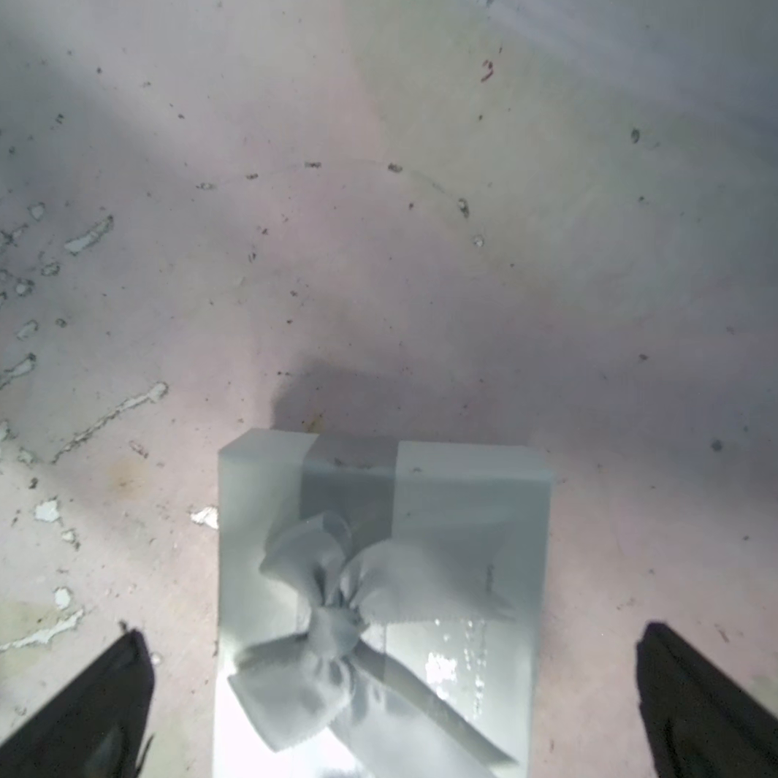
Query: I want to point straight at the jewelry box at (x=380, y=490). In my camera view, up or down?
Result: up
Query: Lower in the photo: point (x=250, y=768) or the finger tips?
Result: point (x=250, y=768)
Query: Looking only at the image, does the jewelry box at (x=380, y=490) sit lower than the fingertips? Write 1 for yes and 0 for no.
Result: 0
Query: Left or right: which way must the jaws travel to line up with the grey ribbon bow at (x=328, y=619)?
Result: left
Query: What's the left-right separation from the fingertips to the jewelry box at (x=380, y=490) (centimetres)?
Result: left by 0.1 cm
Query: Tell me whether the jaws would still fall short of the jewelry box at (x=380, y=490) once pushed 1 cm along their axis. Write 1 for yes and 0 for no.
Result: 1
